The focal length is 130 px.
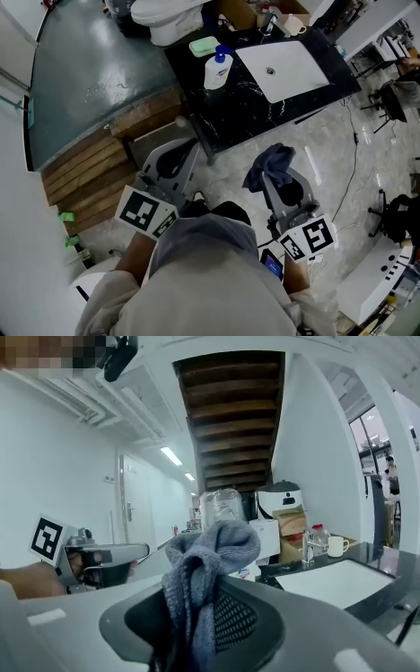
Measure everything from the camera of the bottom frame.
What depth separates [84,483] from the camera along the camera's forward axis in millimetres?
1265

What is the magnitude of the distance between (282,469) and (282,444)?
39.3 centimetres

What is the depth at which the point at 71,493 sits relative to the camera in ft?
3.551

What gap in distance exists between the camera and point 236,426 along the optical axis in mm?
1772

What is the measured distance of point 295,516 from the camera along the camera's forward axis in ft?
4.177

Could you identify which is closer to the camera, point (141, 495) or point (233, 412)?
point (233, 412)

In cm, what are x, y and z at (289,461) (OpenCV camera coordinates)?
(113.8, -60.4, 177.7)

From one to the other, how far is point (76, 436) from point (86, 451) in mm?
232

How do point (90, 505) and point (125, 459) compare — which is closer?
point (90, 505)

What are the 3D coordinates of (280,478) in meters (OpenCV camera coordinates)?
(1.177, -0.425, 2.143)

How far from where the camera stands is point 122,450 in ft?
6.744

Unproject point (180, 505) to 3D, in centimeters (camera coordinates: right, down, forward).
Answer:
(-109.0, 4.7, 483.4)

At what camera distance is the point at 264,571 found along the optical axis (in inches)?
22.77

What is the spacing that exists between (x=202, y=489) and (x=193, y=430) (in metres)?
1.097

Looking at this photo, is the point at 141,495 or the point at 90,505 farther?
the point at 141,495

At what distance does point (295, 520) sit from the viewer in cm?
126.1

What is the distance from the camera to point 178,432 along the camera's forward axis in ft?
8.067

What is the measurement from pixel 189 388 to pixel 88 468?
1.646m

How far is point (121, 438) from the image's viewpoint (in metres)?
2.032

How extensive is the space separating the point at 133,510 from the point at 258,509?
205.0 centimetres

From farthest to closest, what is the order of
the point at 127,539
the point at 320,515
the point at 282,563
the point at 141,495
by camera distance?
the point at 141,495
the point at 127,539
the point at 320,515
the point at 282,563

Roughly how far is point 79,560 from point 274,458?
261.4 centimetres

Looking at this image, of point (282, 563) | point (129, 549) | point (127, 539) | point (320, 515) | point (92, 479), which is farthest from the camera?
point (127, 539)
